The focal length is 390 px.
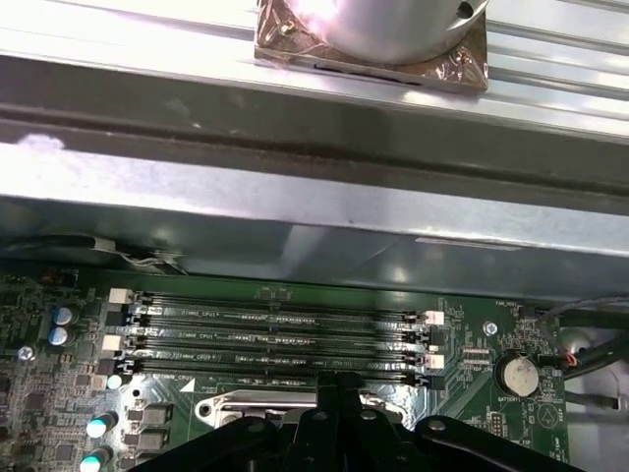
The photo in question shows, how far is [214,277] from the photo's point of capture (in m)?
0.193

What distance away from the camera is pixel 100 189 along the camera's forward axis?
0.050 meters

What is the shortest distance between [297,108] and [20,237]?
125 mm

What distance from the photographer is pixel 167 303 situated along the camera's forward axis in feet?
0.616

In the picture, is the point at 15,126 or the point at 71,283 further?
the point at 71,283

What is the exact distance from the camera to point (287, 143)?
5.4cm

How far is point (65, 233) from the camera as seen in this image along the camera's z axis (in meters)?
0.138

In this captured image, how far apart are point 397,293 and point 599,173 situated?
146 millimetres

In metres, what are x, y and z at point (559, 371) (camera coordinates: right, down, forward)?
(0.137, 0.072, 0.213)

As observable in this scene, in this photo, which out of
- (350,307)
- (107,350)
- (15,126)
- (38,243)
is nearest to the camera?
(15,126)

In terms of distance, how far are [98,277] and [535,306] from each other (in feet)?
0.754

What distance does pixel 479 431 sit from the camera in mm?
107

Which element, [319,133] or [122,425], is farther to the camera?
[122,425]

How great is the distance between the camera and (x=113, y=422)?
0.575 ft

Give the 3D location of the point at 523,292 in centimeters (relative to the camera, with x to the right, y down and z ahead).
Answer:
(10.3, 2.5, 18.9)

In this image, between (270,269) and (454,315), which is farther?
(454,315)

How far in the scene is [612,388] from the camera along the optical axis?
0.764 ft

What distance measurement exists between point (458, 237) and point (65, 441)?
0.642ft

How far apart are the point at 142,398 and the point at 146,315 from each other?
3.8 cm

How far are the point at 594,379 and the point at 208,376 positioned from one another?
0.740ft

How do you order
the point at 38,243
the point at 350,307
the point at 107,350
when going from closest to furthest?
the point at 38,243, the point at 107,350, the point at 350,307

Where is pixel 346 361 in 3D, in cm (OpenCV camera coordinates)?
(1.7, 6.0, 19.5)

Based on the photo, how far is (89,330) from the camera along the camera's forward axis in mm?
181
